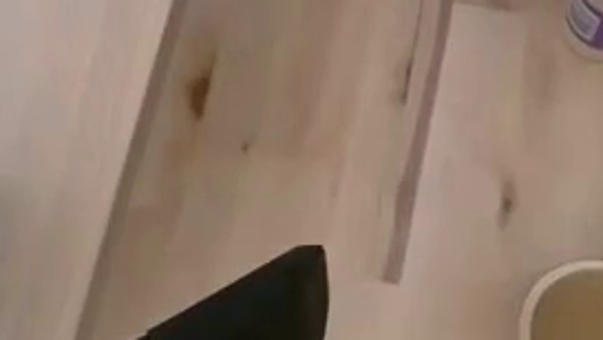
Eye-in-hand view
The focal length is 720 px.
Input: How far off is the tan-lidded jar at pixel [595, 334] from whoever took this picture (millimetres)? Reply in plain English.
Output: I'd estimate 265 millimetres.
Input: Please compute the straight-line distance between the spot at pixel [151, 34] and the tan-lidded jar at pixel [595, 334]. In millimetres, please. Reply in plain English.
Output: I'd say 206 millimetres.
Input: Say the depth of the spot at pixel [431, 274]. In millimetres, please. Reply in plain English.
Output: Around 390 millimetres.
